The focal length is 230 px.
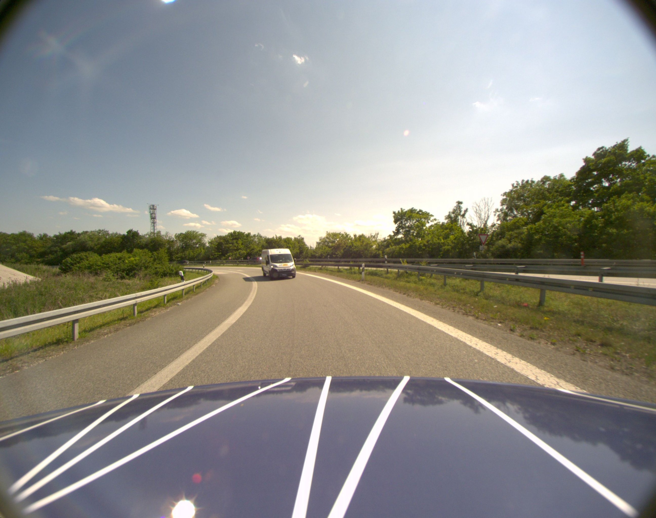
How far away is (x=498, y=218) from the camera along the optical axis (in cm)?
2639

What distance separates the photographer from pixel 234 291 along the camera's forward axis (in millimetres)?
13286

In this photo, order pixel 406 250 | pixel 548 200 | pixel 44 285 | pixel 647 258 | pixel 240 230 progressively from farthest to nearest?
1. pixel 240 230
2. pixel 406 250
3. pixel 548 200
4. pixel 44 285
5. pixel 647 258

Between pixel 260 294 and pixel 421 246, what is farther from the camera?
pixel 421 246

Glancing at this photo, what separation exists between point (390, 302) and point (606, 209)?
17.8 m

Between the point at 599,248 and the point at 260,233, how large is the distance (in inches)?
3007

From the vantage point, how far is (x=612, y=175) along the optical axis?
62.4 feet

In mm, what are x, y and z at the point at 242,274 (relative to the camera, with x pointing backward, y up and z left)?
(-27540, -1513, 10372)

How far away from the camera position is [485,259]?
19.9m

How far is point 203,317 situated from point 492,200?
31.8 m

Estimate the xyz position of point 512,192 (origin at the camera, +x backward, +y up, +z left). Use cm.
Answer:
(-2578, 778, -2045)

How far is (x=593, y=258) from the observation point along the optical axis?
1468cm

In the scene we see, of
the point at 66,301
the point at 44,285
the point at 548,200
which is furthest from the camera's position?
the point at 548,200

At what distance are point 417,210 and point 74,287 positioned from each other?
139ft

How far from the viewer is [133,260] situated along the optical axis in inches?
1256

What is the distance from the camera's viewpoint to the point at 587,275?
667 cm

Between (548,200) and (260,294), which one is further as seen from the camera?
(548,200)

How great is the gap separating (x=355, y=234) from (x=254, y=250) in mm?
28560

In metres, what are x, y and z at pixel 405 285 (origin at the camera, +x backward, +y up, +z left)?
(-10.98, -1.16, -3.63)

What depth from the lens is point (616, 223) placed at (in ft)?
45.0

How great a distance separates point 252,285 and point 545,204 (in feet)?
89.8

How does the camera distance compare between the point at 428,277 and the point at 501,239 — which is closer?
the point at 428,277

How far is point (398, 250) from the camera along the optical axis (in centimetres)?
3252
